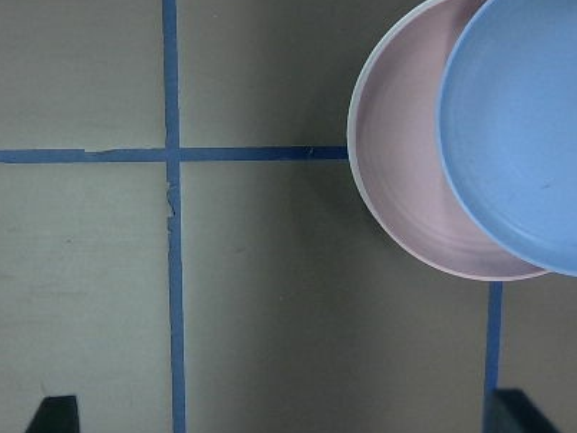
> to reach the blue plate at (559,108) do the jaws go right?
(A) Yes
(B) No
(A)
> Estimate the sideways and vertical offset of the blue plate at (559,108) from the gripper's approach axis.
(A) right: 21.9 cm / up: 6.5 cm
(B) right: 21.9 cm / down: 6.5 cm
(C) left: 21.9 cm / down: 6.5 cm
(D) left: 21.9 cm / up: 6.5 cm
(A)
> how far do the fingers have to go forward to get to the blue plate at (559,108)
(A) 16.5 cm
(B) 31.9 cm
(B)
